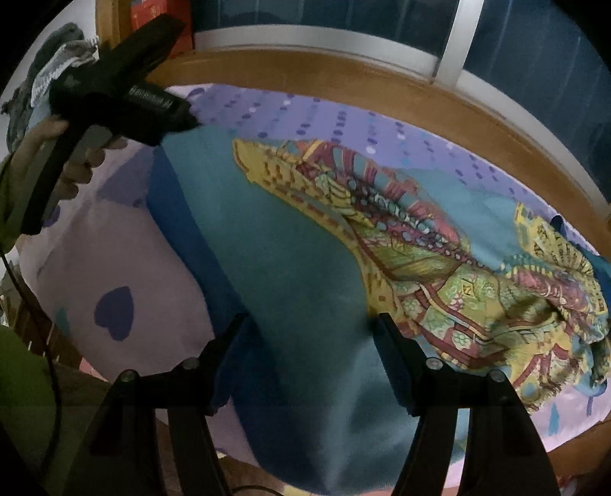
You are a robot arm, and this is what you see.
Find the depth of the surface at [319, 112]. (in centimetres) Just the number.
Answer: 28.4
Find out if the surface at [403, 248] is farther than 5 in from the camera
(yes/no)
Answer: yes
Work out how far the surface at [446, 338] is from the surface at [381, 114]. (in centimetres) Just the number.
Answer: 32.4
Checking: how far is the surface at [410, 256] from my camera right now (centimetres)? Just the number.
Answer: 17.2
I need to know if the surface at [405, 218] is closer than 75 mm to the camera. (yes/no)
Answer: no
